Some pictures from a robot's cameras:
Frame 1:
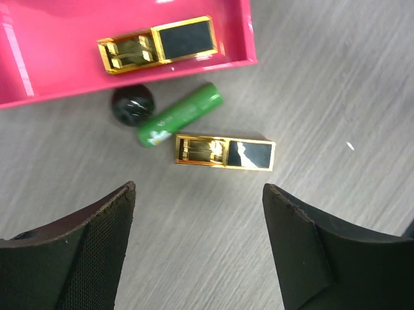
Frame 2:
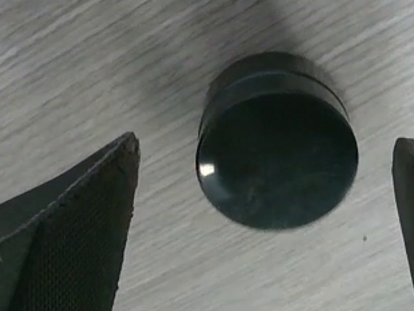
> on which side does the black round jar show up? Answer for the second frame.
Right.
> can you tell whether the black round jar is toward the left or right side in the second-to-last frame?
Left.
